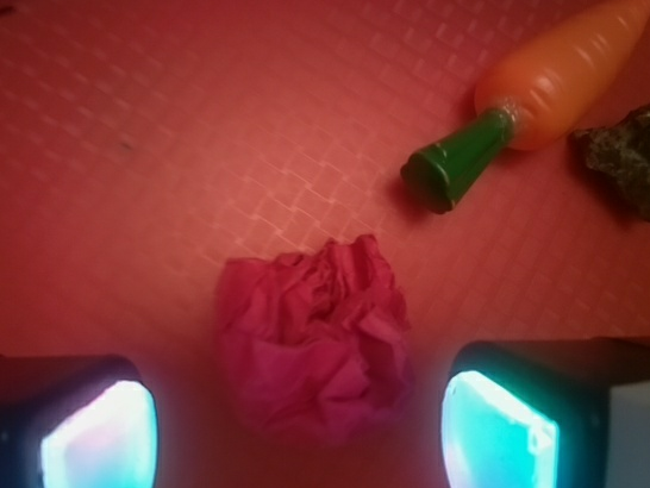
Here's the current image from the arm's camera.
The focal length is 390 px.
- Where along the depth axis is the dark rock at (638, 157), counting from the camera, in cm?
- About 11.6 centimeters
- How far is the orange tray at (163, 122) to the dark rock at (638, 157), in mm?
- About 143 millimeters
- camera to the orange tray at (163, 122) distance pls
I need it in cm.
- About 11.5 centimeters
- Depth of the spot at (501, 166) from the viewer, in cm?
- About 13.1 centimeters
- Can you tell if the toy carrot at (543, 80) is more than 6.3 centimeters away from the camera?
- Yep
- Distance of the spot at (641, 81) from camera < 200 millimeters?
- Yep
